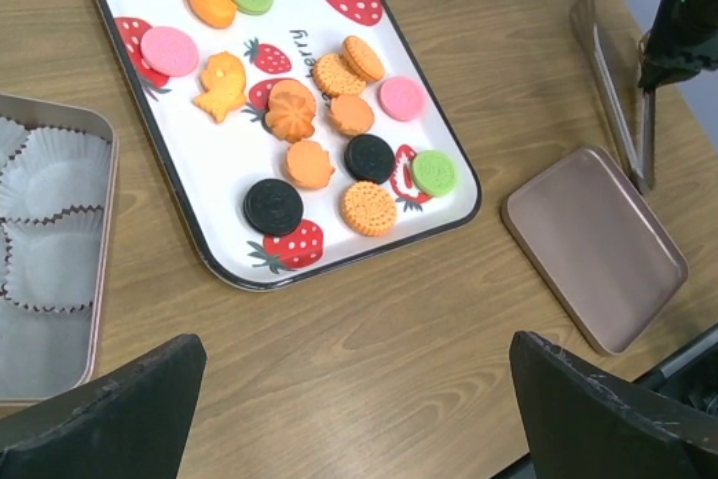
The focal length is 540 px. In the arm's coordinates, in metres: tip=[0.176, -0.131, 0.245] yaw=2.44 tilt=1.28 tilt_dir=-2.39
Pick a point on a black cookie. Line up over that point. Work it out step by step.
Black cookie: at (271, 203)
Going straight down, the gripper lands at: (224, 434)
Offset right in the picture ≈ 0.018 m
Offset up in the picture ≈ 0.172 m
Picture right, in the arm's axes = (cos(yaw), sin(yaw)) = (cos(2.44), sin(2.44)) = (-0.764, 0.645)
Picture up, in the arm's axes = (-sin(yaw), cos(yaw)) = (-0.645, -0.764)
Move = offset right · picture right + offset up · picture up = 0.018 · (-0.764, 0.645) + 0.172 · (-0.645, -0.764) = (-0.125, -0.120) m
Goal = tip + move = (0.176, -0.131) + (-0.125, -0.120) = (0.051, -0.251) m
Distance to move = √((-0.125)² + (-0.120)²) = 0.173 m
Lined up to begin with (within 0.02 m)? 0.173 ≥ 0.02, so no
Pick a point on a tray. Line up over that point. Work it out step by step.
Tray: at (211, 160)
Going straight down, the gripper lands at: (224, 434)
Offset right in the picture ≈ -0.030 m
Offset up in the picture ≈ 0.205 m
Picture right, in the arm's axes = (cos(yaw), sin(yaw)) = (cos(2.44), sin(2.44)) = (-0.764, 0.645)
Picture up, in the arm's axes = (-sin(yaw), cos(yaw)) = (-0.645, -0.764)
Move = offset right · picture right + offset up · picture up = -0.030 · (-0.764, 0.645) + 0.205 · (-0.645, -0.764) = (-0.109, -0.176) m
Goal = tip + move = (0.176, -0.131) + (-0.109, -0.176) = (0.067, -0.307) m
Distance to move = √((-0.109)² + (-0.176)²) = 0.207 m
Lined up to begin with (within 0.02 m)? 0.207 ≥ 0.02, so no
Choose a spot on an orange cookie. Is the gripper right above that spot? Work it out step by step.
Orange cookie: at (366, 205)
Going straight down, the gripper lands at: (224, 434)
Offset right in the picture ≈ 0.097 m
Offset up in the picture ≈ 0.186 m
Picture right, in the arm's axes = (cos(yaw), sin(yaw)) = (cos(2.44), sin(2.44)) = (-0.764, 0.645)
Picture up, in the arm's axes = (-sin(yaw), cos(yaw)) = (-0.645, -0.764)
Move = offset right · picture right + offset up · picture up = 0.097 · (-0.764, 0.645) + 0.186 · (-0.645, -0.764) = (-0.194, -0.080) m
Goal = tip + move = (0.176, -0.131) + (-0.194, -0.080) = (-0.018, -0.211) m
Distance to move = √((-0.194)² + (-0.080)²) = 0.210 m
Lined up (within 0.02 m)? 0.210 ≥ 0.02, so no
